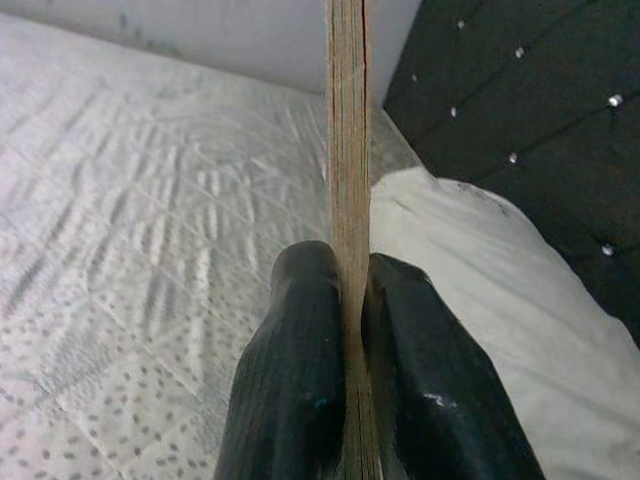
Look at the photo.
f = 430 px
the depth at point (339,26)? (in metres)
Roughly 0.100 metres
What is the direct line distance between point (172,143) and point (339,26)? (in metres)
Roughly 0.829 metres
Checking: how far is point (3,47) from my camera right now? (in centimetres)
Roughly 97.0 centimetres
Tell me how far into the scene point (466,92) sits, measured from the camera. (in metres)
Roughly 1.029 metres
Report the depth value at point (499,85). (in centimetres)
Roughly 93.1 centimetres
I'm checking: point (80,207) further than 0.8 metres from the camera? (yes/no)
No
